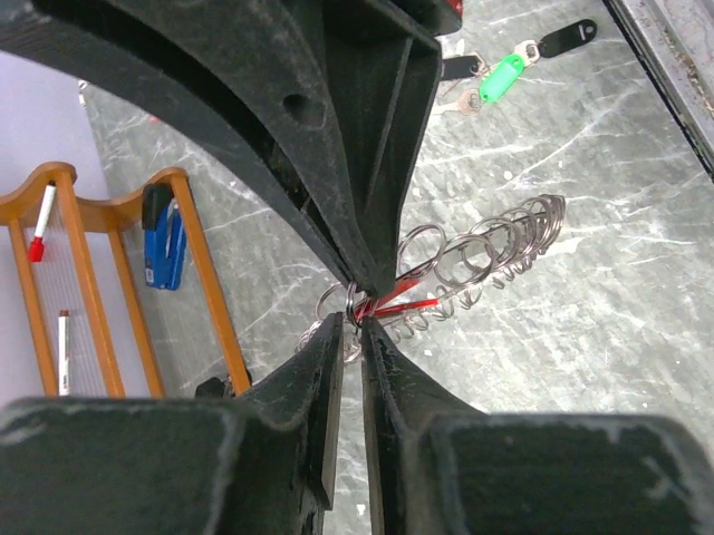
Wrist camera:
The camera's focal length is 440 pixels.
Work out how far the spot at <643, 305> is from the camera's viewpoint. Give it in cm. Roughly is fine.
37 cm
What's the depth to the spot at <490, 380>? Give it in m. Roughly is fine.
0.43 m
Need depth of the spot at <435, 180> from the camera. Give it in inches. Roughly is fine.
18 in
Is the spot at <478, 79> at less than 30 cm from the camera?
No
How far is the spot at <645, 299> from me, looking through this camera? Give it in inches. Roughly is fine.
14 in
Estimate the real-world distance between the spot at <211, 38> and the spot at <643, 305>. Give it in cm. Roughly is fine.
41 cm
